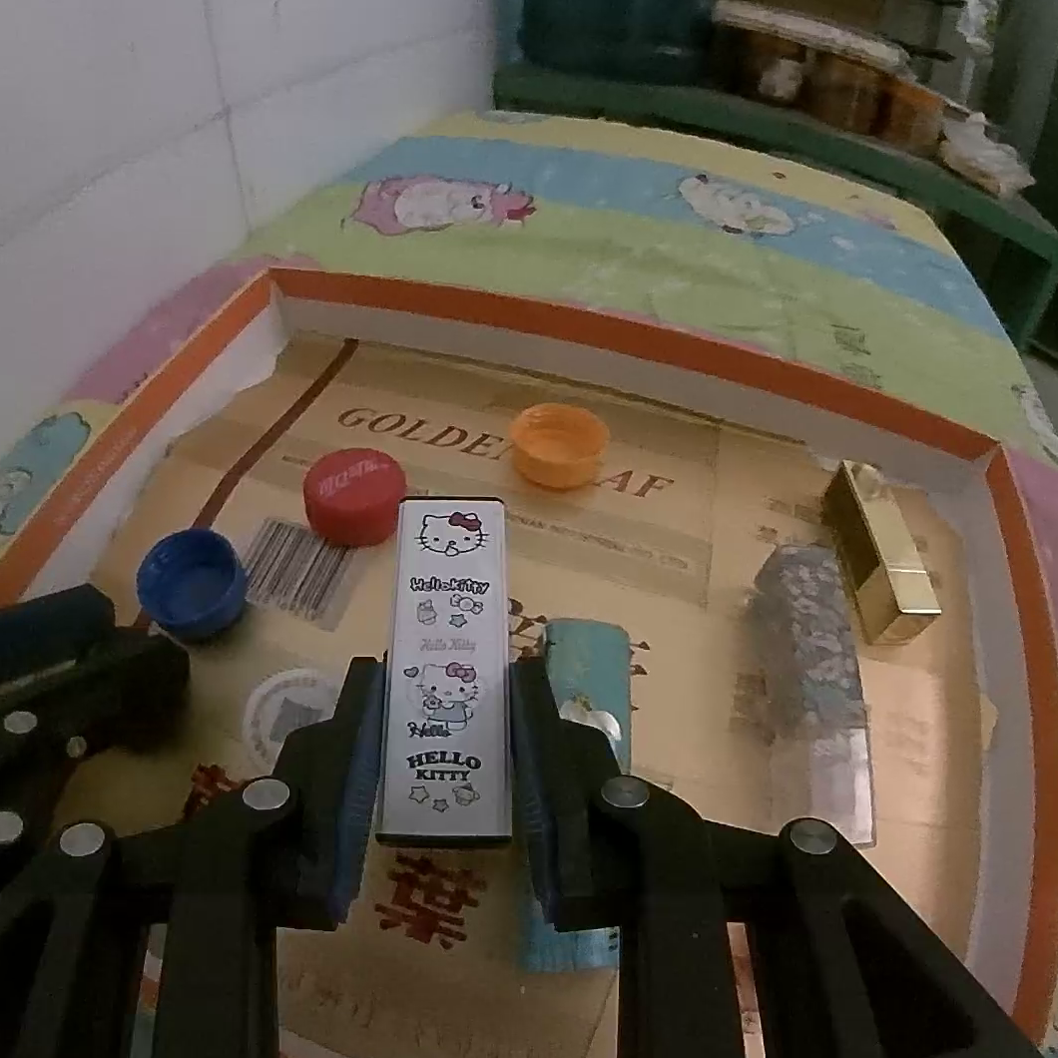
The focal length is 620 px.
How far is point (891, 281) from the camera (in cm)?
29.9
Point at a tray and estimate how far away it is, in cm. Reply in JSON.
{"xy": [663, 472], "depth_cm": 19.4}
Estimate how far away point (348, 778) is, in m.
0.085
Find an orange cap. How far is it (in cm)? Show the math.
Position in the image: (558, 444)
Endpoints: (508, 448), (607, 448)
Apparent size = 607 - 508 = 99 px
Actual size ≈ 3.1 cm
Depth = focal length · actual size / apparent size = 620 · 3.1 / 99 = 19.4 cm
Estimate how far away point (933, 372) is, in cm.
23.9
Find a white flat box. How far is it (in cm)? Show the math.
Position in the image: (450, 672)
Endpoints: (386, 669), (507, 671)
Apparent size = √((507 - 386)² + (671 - 669)²) = 121 px
Actual size ≈ 2.4 cm
Depth = focal length · actual size / apparent size = 620 · 2.4 / 121 = 12.3 cm
